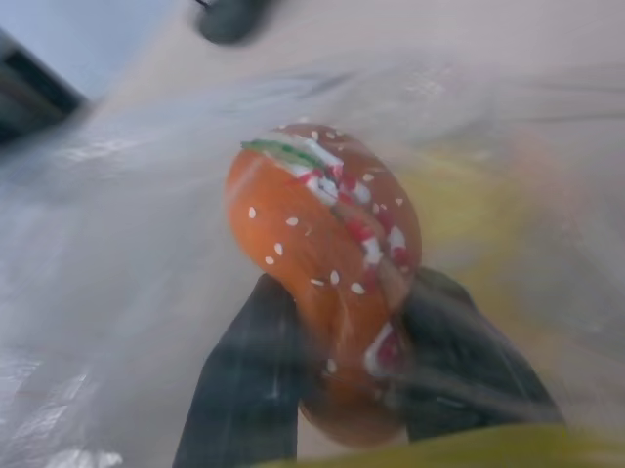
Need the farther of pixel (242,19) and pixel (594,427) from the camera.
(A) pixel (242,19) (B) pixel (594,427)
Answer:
A
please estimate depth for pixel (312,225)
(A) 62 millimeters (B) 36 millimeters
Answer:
A
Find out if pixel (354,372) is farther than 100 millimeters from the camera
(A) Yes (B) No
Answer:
B
